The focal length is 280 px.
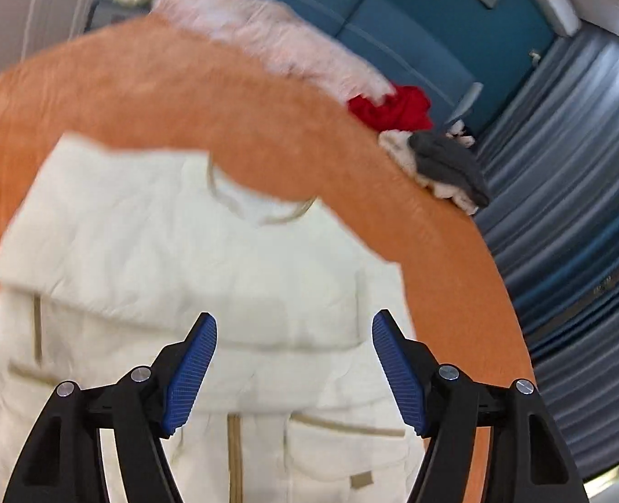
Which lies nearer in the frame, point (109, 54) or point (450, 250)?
point (109, 54)

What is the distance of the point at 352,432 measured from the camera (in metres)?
0.256

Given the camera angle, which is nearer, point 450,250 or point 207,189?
point 207,189

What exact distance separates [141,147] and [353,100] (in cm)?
94.7

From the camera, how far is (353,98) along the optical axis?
3.443ft

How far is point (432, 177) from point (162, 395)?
1.037 meters

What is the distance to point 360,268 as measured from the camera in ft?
1.367

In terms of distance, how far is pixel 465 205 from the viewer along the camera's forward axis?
3.488 ft

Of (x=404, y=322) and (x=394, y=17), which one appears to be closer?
(x=404, y=322)

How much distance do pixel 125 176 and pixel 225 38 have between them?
3.046 ft

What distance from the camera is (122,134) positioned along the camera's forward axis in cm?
34.6

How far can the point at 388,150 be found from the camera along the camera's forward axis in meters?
0.977

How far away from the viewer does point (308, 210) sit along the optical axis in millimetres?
432

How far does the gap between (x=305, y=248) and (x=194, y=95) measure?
1.434ft

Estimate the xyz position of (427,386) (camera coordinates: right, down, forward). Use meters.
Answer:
(0.035, 0.040, 0.071)

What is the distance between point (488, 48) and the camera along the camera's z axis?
1233 mm

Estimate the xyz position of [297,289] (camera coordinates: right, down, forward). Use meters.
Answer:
(-0.014, 0.046, 0.339)

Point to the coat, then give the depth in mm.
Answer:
(184, 286), 262 mm
